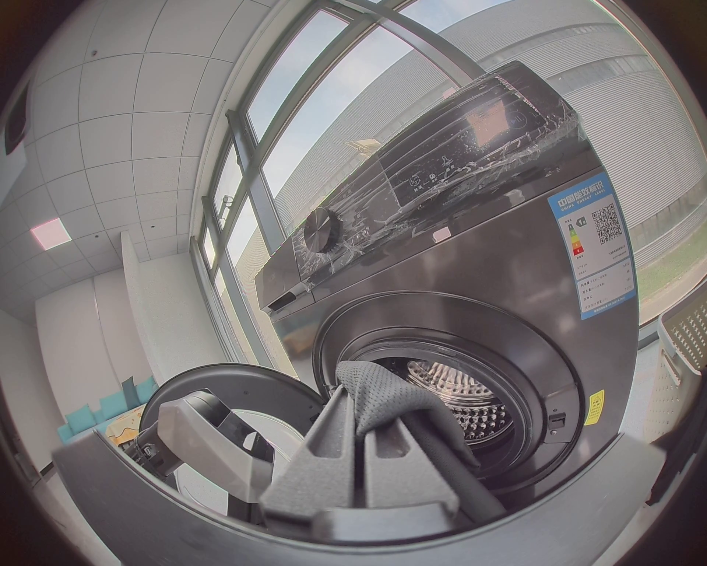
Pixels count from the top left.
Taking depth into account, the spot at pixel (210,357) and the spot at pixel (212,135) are 347.7 cm apart.
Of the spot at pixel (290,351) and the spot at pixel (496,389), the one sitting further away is the spot at pixel (290,351).
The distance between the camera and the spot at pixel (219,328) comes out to 300.1 cm.
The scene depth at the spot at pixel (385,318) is 24.0 cm.
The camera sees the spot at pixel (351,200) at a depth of 21.7 cm.
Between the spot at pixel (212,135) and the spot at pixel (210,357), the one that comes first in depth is the spot at pixel (212,135).
